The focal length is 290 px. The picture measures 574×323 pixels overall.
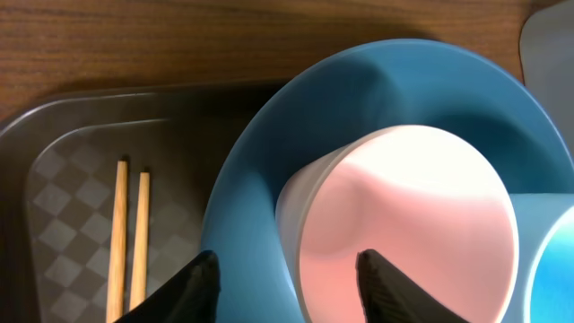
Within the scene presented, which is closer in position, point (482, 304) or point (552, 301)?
point (482, 304)

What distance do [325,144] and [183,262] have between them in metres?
0.10

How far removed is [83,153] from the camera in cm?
14.2

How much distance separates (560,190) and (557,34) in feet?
0.36

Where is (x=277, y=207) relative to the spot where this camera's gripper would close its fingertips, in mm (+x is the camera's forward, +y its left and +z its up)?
(49, 5, 11)

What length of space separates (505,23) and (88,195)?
11.40 inches

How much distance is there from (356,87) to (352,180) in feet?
0.16

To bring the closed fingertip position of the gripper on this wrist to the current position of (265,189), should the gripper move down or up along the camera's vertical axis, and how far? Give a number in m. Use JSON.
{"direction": "up", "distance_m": 0.021}

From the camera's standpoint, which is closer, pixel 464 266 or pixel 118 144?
pixel 464 266

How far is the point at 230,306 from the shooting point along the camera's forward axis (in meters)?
0.13

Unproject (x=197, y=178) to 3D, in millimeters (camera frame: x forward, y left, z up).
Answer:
(155, 49, -9)

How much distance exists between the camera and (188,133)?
0.15 meters

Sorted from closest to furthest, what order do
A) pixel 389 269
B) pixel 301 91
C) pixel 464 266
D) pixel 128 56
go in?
pixel 389 269 < pixel 464 266 < pixel 301 91 < pixel 128 56

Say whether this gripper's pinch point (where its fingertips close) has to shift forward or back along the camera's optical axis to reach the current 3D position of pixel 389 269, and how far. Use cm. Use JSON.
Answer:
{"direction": "back", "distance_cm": 1.9}

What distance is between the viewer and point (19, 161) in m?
0.13

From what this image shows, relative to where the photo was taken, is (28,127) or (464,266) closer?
(464,266)

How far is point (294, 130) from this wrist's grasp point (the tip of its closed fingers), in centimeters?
6.5

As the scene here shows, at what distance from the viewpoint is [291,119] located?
133 mm

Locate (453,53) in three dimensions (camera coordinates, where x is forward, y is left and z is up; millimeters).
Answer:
(138, -79, 52)

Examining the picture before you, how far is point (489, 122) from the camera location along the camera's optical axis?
0.17m

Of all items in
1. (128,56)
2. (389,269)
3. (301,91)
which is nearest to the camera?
(389,269)

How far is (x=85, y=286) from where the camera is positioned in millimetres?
141

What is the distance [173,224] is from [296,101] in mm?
90

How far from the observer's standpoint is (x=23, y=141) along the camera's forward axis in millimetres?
133

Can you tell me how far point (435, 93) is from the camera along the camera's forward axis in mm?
160

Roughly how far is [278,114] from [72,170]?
0.10 metres

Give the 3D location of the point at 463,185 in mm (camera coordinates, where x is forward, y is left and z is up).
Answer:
(97, -58, -8)
